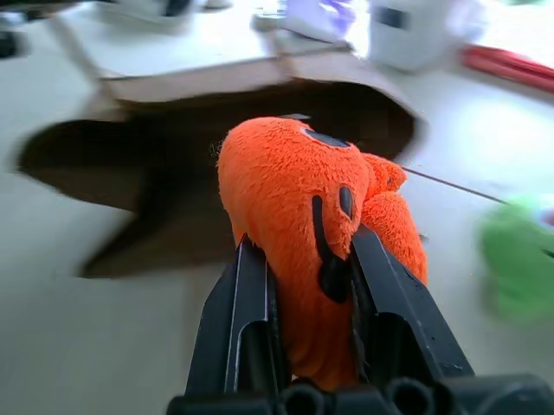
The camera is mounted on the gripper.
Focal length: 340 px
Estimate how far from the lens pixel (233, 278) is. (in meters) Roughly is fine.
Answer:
Estimated at 0.07 meters.
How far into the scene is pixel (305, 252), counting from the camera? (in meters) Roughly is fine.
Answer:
The depth is 0.07 meters.
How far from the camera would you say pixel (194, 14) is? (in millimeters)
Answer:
Its depth is about 570 millimeters.
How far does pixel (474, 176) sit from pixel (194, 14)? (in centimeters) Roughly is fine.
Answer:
My estimate is 51 centimeters.
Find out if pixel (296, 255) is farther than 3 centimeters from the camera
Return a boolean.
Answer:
True
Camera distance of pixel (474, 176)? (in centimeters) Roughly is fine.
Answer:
The depth is 29 centimeters.
